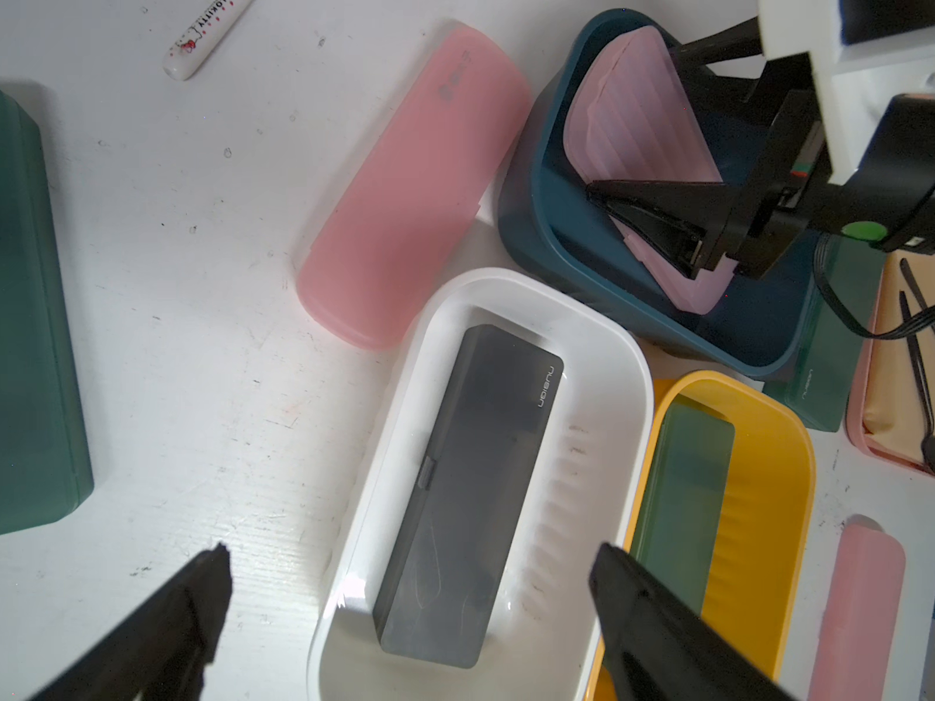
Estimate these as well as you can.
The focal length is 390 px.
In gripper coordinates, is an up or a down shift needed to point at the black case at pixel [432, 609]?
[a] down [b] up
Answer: [a] down
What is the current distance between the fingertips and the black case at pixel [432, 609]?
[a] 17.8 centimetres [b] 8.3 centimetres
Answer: [a] 17.8 centimetres
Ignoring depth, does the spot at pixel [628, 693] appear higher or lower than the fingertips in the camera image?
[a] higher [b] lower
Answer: [b] lower
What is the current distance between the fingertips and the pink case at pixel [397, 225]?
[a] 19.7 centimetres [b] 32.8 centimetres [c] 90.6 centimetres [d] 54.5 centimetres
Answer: [a] 19.7 centimetres
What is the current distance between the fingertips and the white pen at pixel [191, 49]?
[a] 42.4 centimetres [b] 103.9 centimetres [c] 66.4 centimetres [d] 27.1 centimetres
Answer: [d] 27.1 centimetres
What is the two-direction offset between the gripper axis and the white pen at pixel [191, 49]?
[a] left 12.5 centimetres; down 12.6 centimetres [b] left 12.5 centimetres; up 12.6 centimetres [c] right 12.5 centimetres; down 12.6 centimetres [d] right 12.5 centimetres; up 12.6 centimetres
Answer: [b] left 12.5 centimetres; up 12.6 centimetres
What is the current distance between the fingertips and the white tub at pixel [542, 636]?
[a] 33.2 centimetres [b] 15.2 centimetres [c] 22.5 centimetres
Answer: [c] 22.5 centimetres
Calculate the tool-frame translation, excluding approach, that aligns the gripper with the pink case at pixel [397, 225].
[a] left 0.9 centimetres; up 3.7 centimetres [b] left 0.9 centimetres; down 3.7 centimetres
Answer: [a] left 0.9 centimetres; up 3.7 centimetres
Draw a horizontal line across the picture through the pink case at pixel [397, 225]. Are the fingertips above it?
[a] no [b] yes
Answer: [a] no
